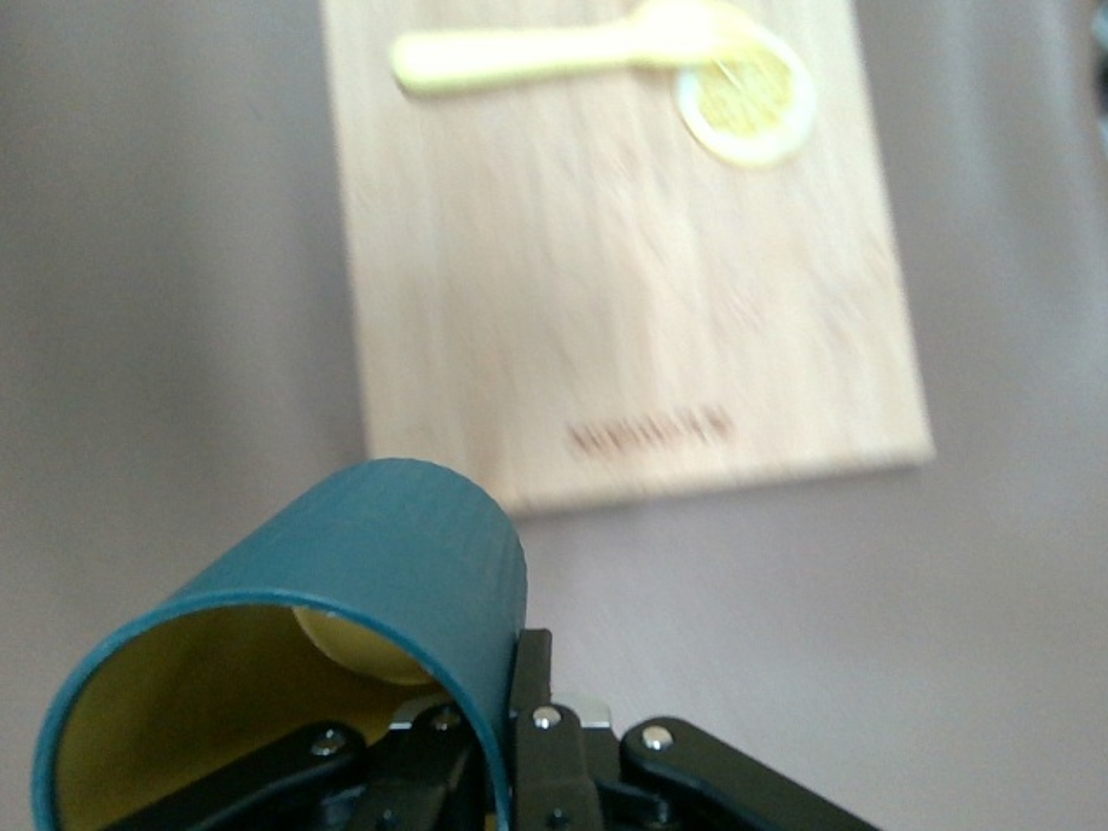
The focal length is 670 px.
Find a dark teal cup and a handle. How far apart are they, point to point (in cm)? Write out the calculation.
Dark teal cup: pixel (393, 549), depth ≈ 12.5 cm
Handle: pixel (433, 61), depth ≈ 28.9 cm
Difference across the image ≈ 18.1 cm
Depth difference = 28.9 − 12.5 = 16.4 cm
Straight-line distance = √(difference across the image² + depth difference²) = √(18.1² + 16.4²) = 24.4 cm
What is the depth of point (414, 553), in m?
0.128
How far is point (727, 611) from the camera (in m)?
0.291
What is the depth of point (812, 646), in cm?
28.9
